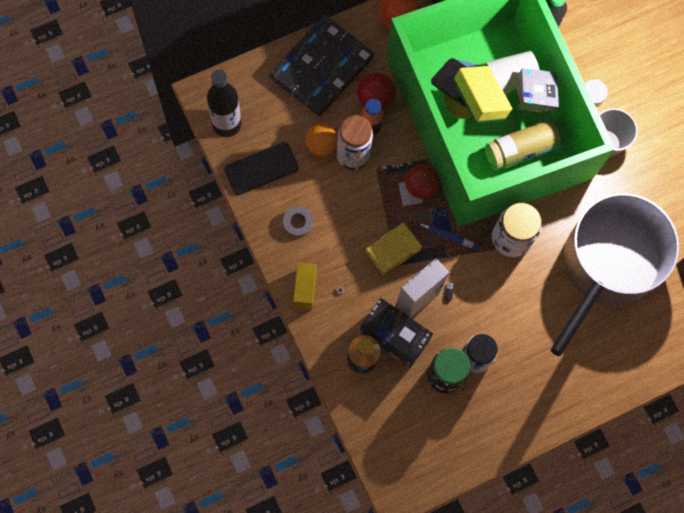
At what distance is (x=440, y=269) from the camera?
7.045ft

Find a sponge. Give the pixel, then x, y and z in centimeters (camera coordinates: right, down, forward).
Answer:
[393, 249], at (10.2, -1.3, 229.3)

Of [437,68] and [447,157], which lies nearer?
[447,157]

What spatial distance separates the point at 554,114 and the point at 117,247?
1.225 meters

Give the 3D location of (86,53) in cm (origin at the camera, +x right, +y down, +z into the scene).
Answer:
(-69.5, -55.4, 317.1)

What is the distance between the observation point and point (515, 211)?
7.335 ft

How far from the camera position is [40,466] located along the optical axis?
2.871 meters

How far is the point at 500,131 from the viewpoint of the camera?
7.875 ft

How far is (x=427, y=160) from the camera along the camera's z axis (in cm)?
238.1

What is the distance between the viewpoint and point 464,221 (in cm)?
231.3

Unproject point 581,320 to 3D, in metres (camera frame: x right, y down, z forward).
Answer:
(0.445, 0.119, 2.170)

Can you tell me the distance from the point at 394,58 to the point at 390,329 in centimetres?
56.7

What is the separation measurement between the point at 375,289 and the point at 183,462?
0.863m

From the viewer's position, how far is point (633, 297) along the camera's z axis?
2.240 meters

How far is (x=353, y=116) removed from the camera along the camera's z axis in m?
2.252

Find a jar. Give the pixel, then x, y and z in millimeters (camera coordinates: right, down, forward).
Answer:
(516, 229), at (334, -51, 2226)

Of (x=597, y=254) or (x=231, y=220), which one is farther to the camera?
(x=231, y=220)

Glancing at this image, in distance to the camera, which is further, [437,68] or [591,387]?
[437,68]

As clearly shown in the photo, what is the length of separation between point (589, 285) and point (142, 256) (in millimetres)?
1264
